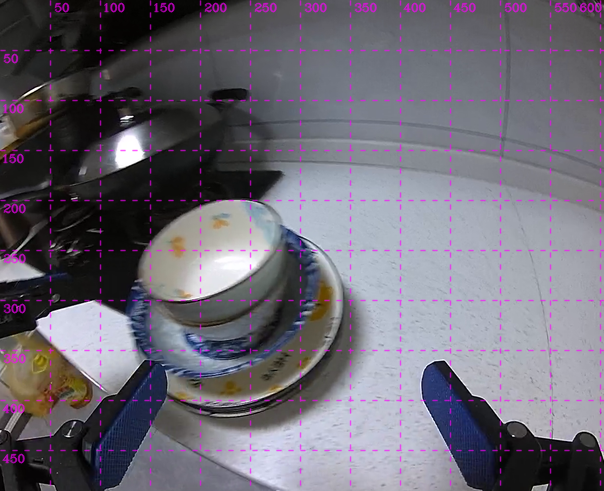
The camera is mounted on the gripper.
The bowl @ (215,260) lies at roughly 26.6 centimetres from the camera.
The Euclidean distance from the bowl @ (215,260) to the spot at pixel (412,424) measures 22.2 centimetres.
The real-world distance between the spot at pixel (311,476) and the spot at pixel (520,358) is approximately 22.1 centimetres.
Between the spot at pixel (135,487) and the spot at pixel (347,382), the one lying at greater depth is the spot at pixel (135,487).
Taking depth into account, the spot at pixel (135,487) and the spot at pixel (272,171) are 118.8 centimetres apart.
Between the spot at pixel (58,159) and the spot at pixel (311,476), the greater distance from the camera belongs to the spot at pixel (58,159).
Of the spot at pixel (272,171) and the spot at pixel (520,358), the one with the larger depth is the spot at pixel (272,171).
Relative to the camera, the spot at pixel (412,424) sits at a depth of 20.0 centimetres.
